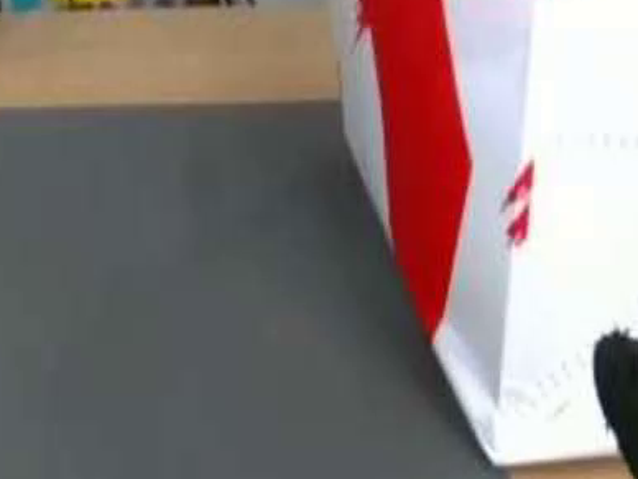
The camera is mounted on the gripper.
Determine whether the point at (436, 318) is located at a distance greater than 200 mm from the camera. Yes.
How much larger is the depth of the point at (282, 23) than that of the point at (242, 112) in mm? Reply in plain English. 186 mm behind.
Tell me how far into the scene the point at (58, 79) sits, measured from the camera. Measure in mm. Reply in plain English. Roughly 663 mm from the viewpoint.
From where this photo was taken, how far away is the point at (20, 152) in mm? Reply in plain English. About 543 mm.
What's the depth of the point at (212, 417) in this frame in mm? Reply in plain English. I'd say 342 mm.
